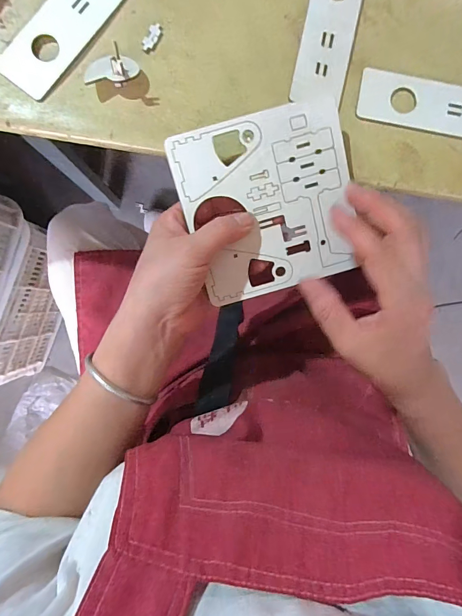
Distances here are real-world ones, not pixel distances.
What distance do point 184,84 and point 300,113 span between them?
107 mm

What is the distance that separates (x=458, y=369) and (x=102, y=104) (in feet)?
3.923

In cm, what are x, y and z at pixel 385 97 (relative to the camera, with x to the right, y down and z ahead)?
(13.7, -18.7, 31.7)

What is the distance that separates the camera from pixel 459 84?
0.324 m

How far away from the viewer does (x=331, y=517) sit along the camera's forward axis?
8.60 inches

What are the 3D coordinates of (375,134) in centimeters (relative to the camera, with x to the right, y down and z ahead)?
(12.9, -15.4, 31.7)

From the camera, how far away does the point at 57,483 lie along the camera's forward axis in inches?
11.09

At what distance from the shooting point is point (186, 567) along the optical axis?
0.608ft

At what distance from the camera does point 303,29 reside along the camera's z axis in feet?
1.025

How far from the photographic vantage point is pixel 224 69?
314mm

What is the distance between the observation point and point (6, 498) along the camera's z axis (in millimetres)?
280

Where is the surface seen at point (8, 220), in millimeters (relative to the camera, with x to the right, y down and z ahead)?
(-431, -169, 690)

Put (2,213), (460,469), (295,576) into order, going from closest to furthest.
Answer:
(295,576) < (460,469) < (2,213)

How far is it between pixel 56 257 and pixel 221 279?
0.324m

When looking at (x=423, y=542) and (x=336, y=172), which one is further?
(x=336, y=172)

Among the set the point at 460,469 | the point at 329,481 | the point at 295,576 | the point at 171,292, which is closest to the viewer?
the point at 295,576

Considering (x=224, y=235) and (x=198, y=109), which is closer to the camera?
(x=224, y=235)

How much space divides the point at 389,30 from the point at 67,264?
0.461 meters

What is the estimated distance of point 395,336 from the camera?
0.257m

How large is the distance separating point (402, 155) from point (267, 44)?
15.5 centimetres

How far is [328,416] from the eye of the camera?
32.4cm

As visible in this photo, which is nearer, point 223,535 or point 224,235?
point 223,535

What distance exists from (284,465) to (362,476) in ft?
0.170
